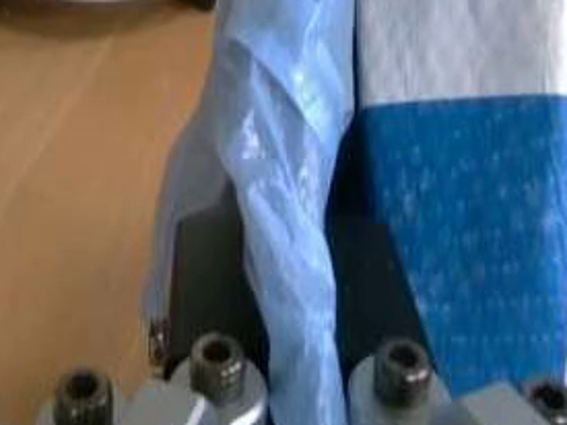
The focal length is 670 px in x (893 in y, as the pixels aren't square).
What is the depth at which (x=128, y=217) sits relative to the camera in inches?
22.32

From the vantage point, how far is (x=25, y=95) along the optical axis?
597mm

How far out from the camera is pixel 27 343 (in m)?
0.496

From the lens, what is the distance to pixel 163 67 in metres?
0.652

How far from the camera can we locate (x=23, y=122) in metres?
0.583

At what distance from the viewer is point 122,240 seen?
0.556m

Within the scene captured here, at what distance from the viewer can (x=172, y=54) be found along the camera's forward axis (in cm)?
66.2
